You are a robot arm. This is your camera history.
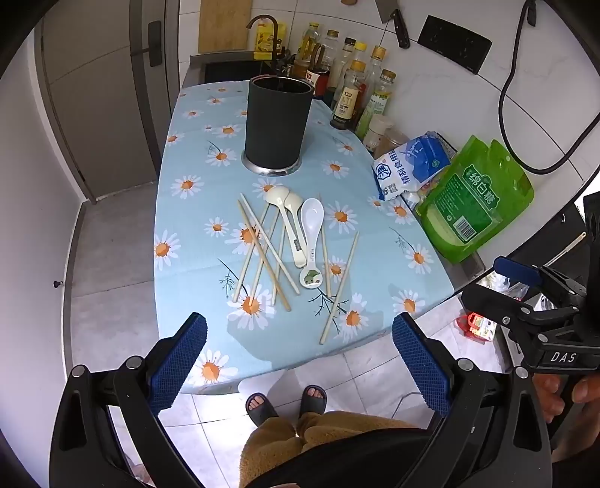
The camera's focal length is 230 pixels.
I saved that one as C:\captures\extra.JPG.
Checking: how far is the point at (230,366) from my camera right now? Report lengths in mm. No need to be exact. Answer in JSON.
{"value_mm": 239}
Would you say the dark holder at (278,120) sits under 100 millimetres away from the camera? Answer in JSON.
{"value": false}
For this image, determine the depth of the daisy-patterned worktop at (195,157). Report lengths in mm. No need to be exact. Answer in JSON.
{"value_mm": 406}
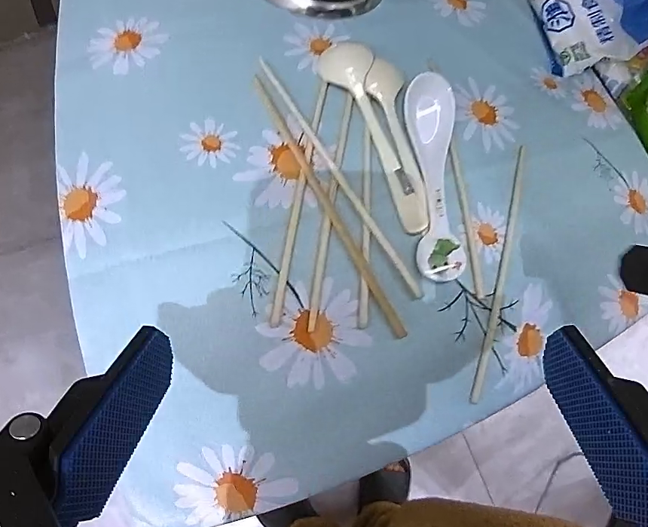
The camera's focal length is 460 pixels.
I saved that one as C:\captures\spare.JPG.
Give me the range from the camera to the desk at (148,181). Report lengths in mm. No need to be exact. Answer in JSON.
{"value_mm": 265}
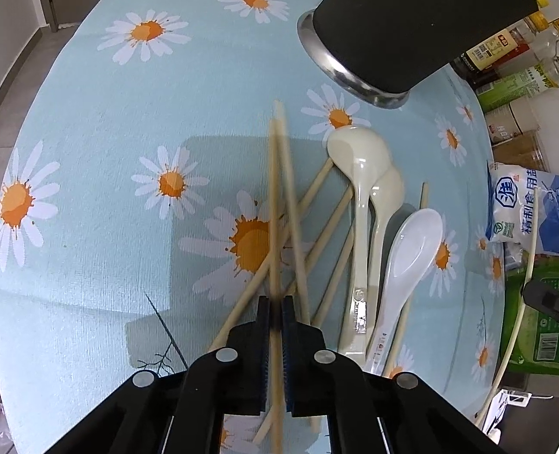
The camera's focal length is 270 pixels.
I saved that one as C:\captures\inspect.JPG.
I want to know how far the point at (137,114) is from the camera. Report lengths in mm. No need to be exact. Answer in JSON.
{"value_mm": 119}
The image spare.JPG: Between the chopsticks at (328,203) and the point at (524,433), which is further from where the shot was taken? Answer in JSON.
{"value": "point at (524,433)"}
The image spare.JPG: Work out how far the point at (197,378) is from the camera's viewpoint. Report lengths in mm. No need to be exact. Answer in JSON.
{"value_mm": 235}
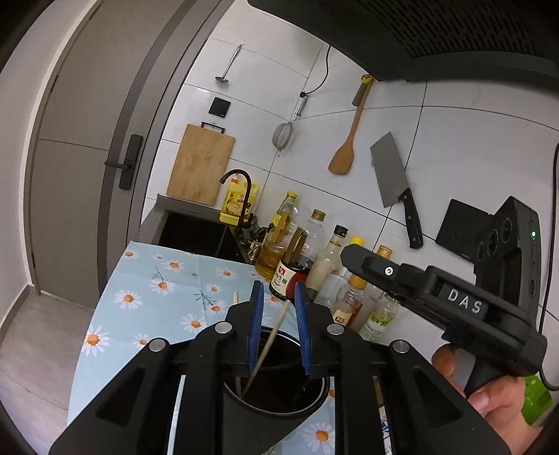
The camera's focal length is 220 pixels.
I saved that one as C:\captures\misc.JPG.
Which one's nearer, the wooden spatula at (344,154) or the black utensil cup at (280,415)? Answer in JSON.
{"value": "black utensil cup"}
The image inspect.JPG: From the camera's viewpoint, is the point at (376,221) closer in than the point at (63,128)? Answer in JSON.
{"value": false}
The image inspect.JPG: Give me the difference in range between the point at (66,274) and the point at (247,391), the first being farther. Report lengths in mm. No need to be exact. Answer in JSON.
{"value_mm": 30}
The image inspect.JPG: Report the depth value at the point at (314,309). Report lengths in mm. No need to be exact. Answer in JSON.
{"value_mm": 139}
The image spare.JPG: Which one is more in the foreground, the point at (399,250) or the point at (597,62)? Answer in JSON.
{"value": "point at (399,250)"}
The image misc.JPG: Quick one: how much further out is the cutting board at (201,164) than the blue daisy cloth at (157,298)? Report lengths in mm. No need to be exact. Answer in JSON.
{"value_mm": 577}
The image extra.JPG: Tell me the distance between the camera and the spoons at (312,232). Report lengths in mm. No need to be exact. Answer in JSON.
{"value_mm": 349}
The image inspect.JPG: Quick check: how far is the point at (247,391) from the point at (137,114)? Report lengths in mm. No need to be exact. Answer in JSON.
{"value_mm": 137}
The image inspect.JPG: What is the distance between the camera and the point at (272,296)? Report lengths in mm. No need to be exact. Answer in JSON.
{"value_mm": 129}
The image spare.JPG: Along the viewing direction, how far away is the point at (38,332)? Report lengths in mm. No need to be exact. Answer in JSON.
{"value_mm": 1017}
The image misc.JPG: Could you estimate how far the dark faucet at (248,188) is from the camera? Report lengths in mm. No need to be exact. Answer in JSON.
{"value_mm": 955}
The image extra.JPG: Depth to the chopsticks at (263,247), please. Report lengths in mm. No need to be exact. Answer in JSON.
{"value_mm": 330}
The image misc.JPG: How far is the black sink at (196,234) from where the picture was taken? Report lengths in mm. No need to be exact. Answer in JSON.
{"value_mm": 1002}
